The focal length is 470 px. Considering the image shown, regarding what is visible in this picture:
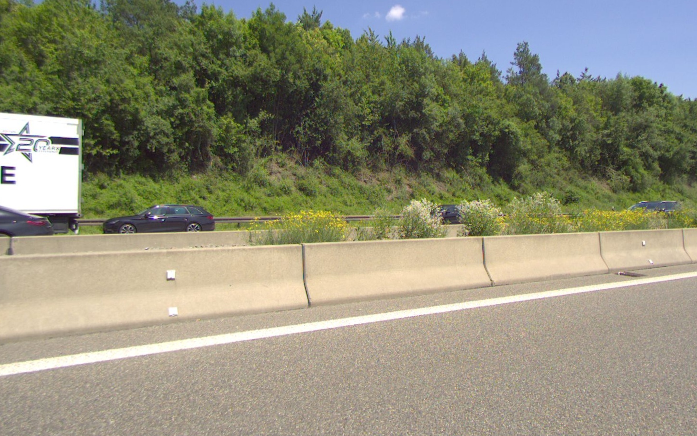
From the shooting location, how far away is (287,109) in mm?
40657

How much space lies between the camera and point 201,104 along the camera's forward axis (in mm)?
31607

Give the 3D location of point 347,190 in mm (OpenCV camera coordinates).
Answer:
(-127, -2092, 37646)

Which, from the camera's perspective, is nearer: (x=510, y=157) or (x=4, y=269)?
(x=4, y=269)

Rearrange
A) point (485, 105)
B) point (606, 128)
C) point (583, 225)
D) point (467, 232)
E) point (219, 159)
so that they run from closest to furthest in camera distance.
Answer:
point (467, 232), point (583, 225), point (219, 159), point (485, 105), point (606, 128)

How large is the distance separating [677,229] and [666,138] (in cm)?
6462

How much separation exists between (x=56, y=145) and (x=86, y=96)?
1733 centimetres

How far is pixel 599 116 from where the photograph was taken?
62.2 metres

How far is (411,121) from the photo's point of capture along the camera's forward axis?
45.1 m

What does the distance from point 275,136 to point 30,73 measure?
62.9ft

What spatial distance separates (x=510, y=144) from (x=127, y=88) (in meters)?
36.9

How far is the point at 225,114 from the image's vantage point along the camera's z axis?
109 feet

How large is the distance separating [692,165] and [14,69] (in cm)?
8432

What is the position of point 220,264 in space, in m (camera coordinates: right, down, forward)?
(-1.62, 0.57, 5.99)

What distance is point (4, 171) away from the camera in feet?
45.4

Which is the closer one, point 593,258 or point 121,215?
point 593,258

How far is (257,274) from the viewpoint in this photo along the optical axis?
618 cm

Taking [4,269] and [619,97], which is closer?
[4,269]

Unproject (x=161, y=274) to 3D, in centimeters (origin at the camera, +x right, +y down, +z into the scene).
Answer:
(-222, 64, 560)

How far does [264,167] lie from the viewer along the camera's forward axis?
121 ft

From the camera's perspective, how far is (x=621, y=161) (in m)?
60.5

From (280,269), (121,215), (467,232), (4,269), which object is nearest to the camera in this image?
(4,269)

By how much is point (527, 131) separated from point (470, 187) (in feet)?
44.9
